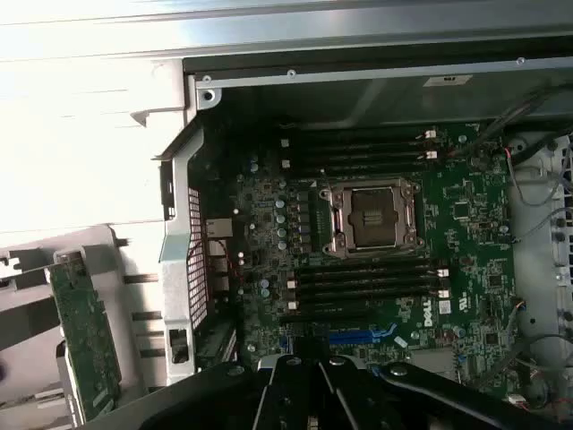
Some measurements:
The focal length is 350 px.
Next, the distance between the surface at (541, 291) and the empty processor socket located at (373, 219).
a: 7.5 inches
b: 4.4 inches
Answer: a: 7.5 inches
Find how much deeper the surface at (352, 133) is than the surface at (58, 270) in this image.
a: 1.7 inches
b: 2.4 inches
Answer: b: 2.4 inches
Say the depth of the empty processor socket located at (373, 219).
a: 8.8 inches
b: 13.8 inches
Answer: b: 13.8 inches
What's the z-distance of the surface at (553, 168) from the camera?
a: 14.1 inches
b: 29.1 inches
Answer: a: 14.1 inches
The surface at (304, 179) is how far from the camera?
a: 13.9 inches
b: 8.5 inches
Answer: a: 13.9 inches
